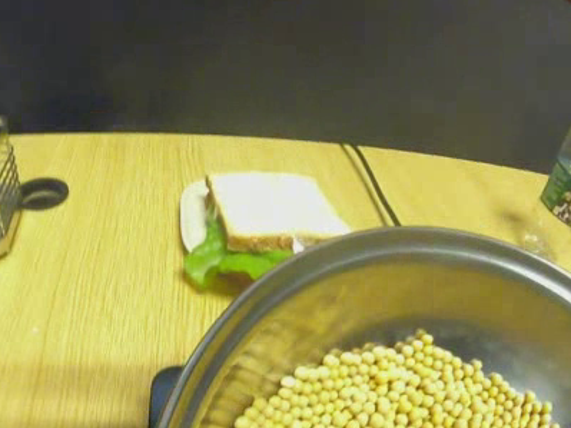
What's the distance to the spot at pixel (9,269) from the camera position? Roughly is fine. 35 centimeters or so.
Tell me the distance from the viewpoint to the spot at pixel (305,85). Roughly is fine. 60 centimeters from the camera.
Camera-to-spot at pixel (272,63) range? Roughly is fine. The camera is 57 centimeters from the spot at pixel (272,63).
What's the camera depth reading for the spot at pixel (159,45)? Roughly is fine. About 52 centimeters.
quick check: the spot at pixel (398,105) or the spot at pixel (128,374) closer to cam? The spot at pixel (128,374) is closer.
How far away from the viewer does the spot at pixel (92,102) sit? Roughly is fine. Roughly 57 centimeters.
how far is it the spot at pixel (398,105) to the spot at pixel (305,85)
Roughly is fine. I get 14 centimeters.
